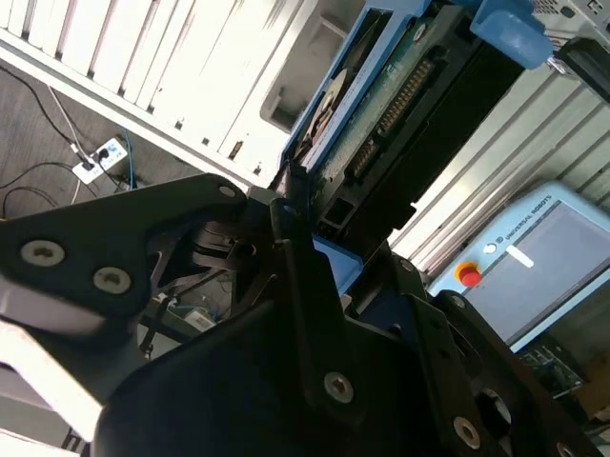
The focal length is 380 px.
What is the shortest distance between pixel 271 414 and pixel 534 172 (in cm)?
57.9

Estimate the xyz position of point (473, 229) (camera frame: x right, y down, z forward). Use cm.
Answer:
(25.9, 0.5, 57.5)

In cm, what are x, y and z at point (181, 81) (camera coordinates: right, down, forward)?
(-15.3, -18.3, 47.4)

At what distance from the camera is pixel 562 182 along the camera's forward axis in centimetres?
53.3

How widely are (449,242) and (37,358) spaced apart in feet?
1.95

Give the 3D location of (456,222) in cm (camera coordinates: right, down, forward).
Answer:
(23.1, -0.7, 57.0)

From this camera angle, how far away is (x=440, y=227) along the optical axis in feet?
1.89

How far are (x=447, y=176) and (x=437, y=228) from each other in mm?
86

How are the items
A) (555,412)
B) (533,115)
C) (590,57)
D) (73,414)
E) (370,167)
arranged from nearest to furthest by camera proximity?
(73,414)
(555,412)
(370,167)
(590,57)
(533,115)

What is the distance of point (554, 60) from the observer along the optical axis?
42.3cm

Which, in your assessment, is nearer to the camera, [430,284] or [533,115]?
[533,115]

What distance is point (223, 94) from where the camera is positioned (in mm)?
482

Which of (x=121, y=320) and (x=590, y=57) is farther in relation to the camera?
(x=590, y=57)

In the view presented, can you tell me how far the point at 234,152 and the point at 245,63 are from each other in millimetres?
119

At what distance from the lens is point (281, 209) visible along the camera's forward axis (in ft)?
0.38

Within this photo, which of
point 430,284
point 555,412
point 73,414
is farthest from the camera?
point 430,284

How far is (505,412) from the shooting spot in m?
0.10

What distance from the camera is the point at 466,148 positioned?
1.672 ft

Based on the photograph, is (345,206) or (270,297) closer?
(270,297)

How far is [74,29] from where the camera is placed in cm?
44.4

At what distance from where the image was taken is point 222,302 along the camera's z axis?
176.0cm

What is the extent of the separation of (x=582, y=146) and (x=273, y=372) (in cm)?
59.6

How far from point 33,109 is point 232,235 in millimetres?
1612
